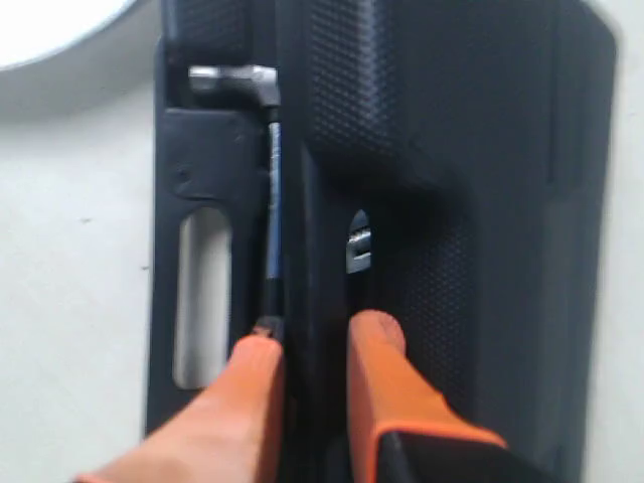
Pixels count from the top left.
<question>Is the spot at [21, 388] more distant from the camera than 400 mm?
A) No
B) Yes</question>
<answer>A</answer>
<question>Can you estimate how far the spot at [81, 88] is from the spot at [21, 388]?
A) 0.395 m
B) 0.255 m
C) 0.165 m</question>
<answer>C</answer>
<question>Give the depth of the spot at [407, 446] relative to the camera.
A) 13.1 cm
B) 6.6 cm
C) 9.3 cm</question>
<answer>B</answer>
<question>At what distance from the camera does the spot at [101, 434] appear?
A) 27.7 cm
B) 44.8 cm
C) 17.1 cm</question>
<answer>A</answer>
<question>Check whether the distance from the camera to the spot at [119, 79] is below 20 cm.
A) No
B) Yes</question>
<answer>A</answer>
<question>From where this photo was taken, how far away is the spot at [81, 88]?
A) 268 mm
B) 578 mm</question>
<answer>A</answer>
